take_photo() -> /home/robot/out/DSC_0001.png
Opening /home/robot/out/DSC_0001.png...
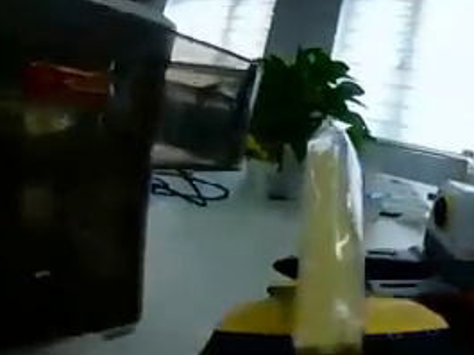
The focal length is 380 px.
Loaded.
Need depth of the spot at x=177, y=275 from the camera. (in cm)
39.8
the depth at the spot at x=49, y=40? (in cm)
18.6
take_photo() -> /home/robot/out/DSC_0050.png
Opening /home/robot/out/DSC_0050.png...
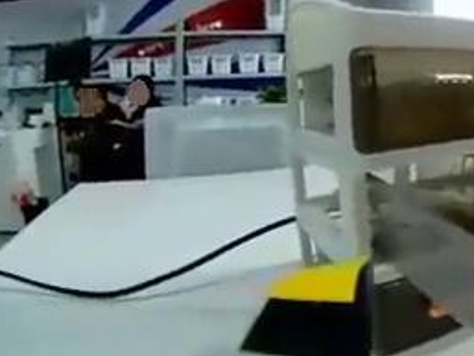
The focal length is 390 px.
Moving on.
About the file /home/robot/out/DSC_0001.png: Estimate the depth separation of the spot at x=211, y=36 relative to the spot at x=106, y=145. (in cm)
318.5
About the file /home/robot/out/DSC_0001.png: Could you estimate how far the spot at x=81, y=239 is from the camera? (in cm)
23.4
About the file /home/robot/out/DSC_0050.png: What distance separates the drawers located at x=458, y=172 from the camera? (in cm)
21.4
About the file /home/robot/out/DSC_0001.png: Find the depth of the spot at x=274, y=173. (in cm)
80.6
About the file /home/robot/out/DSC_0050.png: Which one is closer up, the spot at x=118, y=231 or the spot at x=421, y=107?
spot at x=421, y=107
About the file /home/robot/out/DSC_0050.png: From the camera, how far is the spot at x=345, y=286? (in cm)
10.2
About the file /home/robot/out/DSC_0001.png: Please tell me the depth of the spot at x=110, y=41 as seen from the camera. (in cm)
21.4
